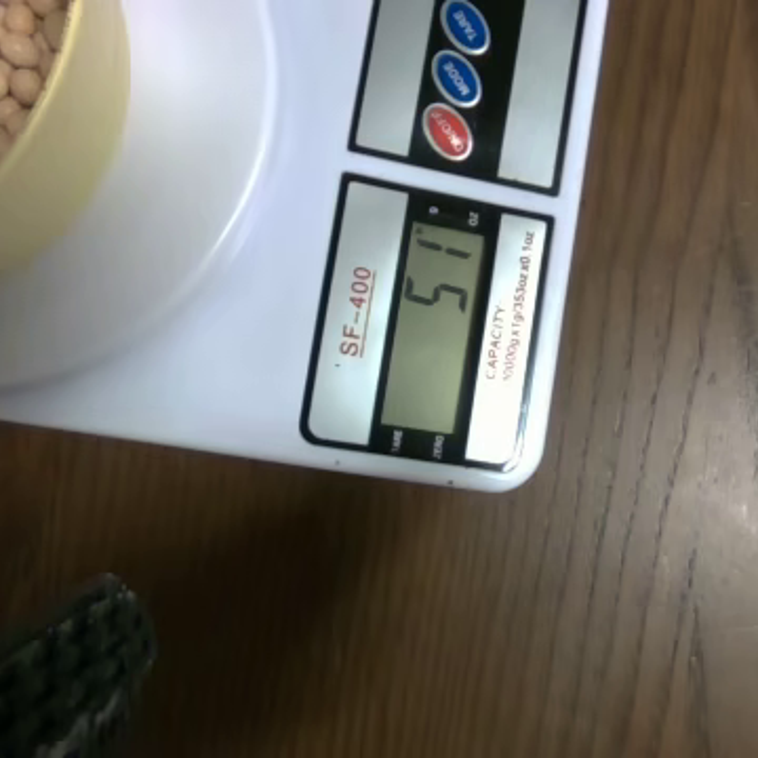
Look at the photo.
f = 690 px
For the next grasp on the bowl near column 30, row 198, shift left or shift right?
Left.
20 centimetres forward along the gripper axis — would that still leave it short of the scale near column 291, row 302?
No.
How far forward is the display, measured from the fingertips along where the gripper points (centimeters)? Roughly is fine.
About 9 centimetres.
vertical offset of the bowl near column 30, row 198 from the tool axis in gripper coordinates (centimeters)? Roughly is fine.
5 centimetres up.
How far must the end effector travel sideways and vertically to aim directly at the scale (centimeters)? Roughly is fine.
4 centimetres to the left, 2 centimetres up.
